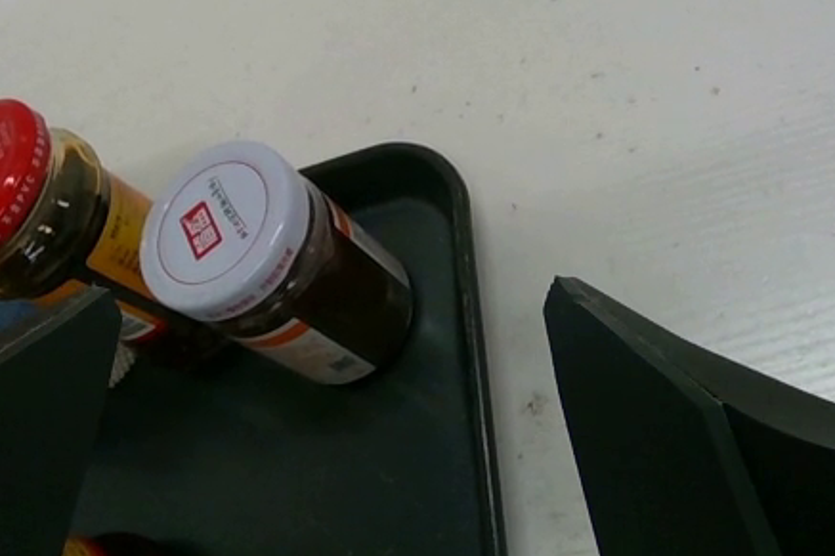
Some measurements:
What distance lies between the black tray at (327, 518) and the tips of the gripper? Round it. Answer: 7 in
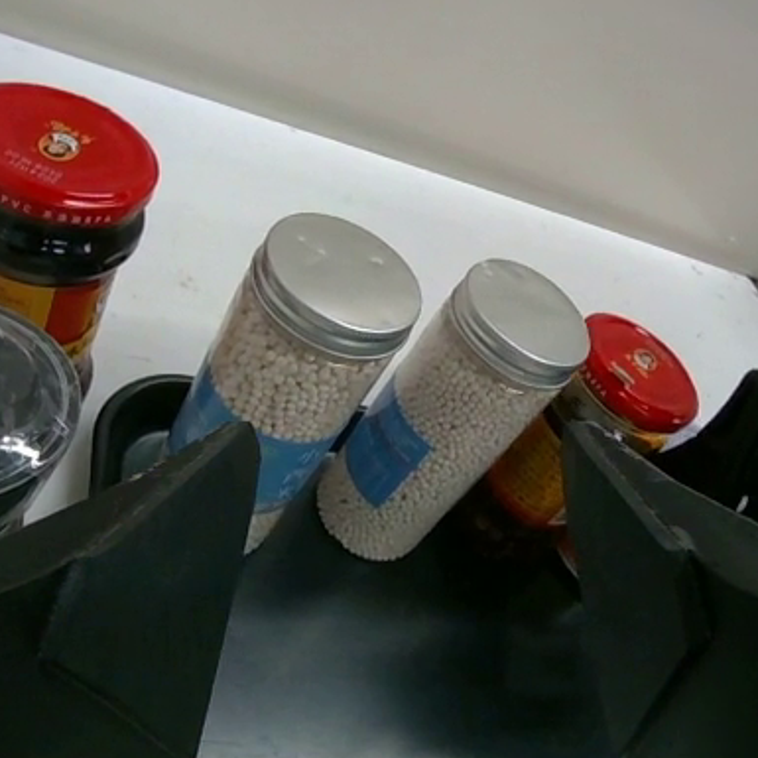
What distance lies between the round red-lidded jar at (44, 184) and the tips of the gripper? Round it. Answer: 6 in
